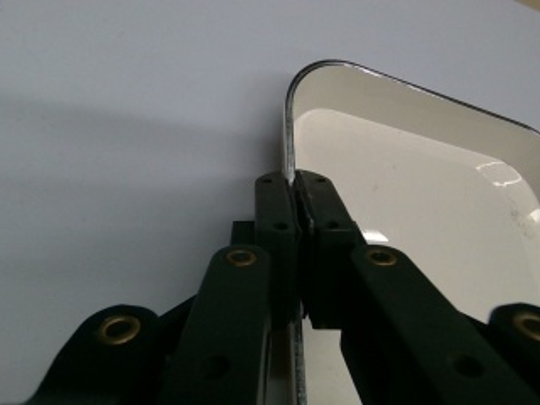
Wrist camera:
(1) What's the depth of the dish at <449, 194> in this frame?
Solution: approximately 0.154 meters
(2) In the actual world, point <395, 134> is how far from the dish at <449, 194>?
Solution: approximately 0.034 meters
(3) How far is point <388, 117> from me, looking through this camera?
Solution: approximately 0.152 meters
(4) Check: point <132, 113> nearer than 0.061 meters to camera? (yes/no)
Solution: no
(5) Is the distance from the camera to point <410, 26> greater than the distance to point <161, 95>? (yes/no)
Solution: yes
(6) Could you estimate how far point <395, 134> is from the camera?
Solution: approximately 0.157 meters
